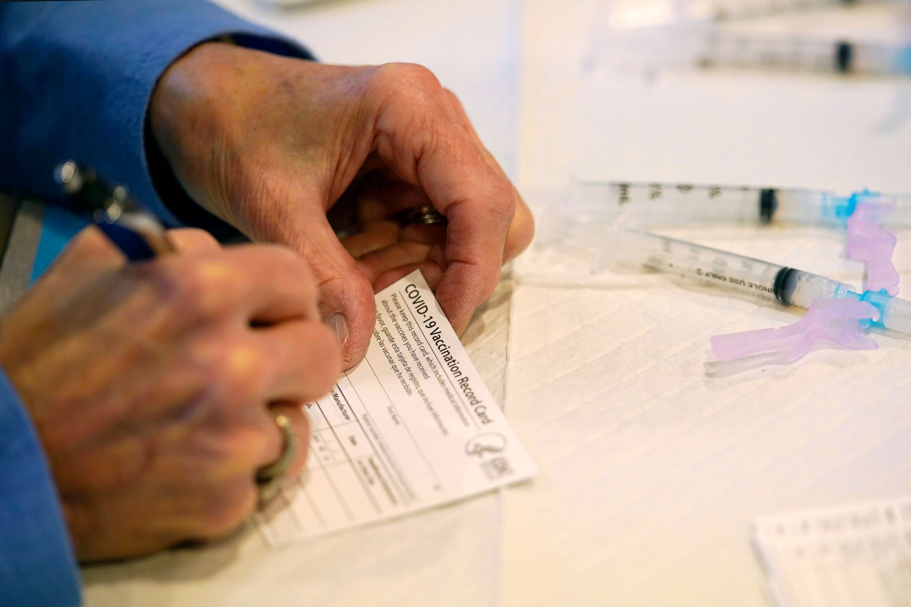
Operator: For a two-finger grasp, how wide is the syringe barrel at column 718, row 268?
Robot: 1.1 centimetres
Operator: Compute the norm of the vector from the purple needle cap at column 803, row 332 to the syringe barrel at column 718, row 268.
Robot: 4.0 centimetres
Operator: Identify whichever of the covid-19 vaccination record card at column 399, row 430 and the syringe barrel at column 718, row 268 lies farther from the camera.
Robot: the syringe barrel
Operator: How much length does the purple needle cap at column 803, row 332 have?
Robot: 5.2 centimetres
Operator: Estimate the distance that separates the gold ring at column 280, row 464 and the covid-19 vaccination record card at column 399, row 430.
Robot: 4.0 centimetres
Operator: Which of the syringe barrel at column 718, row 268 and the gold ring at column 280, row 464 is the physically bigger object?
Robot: the syringe barrel
